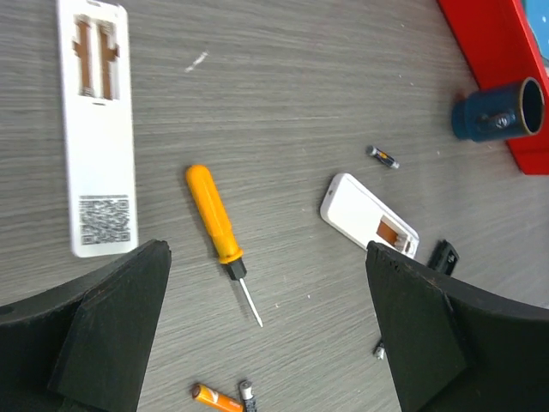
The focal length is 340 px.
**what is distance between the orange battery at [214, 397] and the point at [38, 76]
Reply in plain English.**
Close to 24.1 centimetres.

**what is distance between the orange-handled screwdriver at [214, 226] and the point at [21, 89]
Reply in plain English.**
Close to 13.9 centimetres.

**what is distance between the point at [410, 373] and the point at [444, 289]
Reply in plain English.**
Close to 3.2 centimetres.

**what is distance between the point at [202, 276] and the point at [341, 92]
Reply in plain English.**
Close to 21.4 centimetres.

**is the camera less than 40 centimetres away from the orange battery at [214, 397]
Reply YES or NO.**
YES

